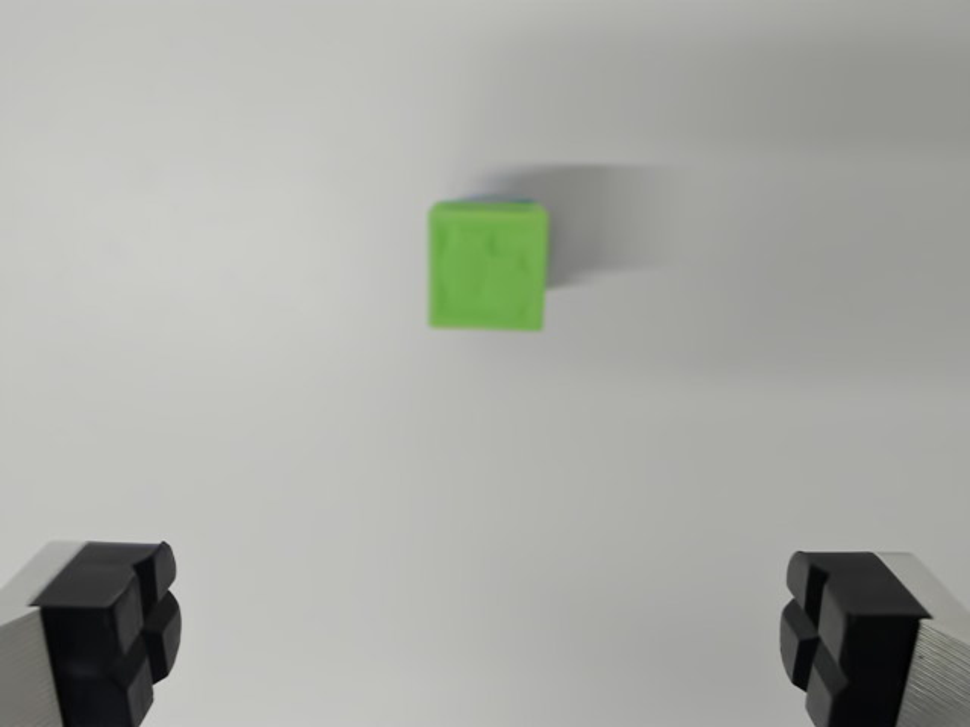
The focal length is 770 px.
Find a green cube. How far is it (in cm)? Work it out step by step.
Pixel: (490, 246)
Edge pixels: (431, 265), (546, 265)
Size in the image = 546 - 431 = 115 px
True size ≈ 5.3 cm
Distance = focal length * true size / size in the image = 770 * 5.3 / 115 = 35.5 cm
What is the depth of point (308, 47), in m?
0.425
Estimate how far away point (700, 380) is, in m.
0.478
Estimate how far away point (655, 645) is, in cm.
53.1
